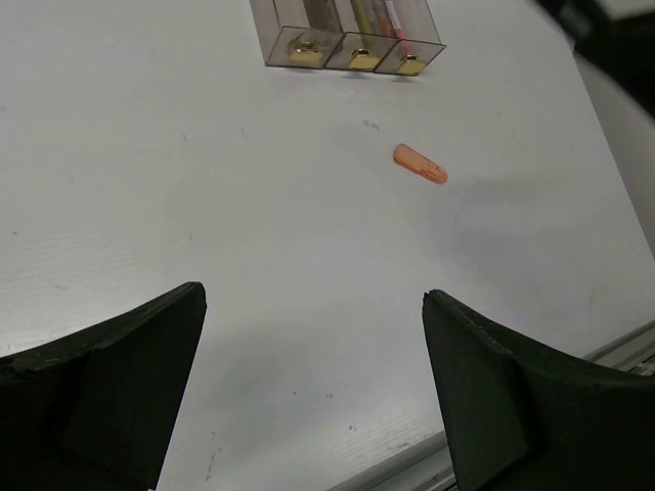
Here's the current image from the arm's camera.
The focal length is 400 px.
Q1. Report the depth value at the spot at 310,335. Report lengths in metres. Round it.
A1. Estimated at 0.42m.

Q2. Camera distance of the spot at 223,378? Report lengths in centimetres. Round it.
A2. Around 37cm.

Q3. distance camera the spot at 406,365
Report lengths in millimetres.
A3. 459mm.

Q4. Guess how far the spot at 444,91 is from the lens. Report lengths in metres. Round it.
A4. 0.61m or so.

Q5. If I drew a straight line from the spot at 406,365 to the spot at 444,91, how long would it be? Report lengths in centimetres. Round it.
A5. That's roughly 41cm.

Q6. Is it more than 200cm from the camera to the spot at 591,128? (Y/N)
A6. N

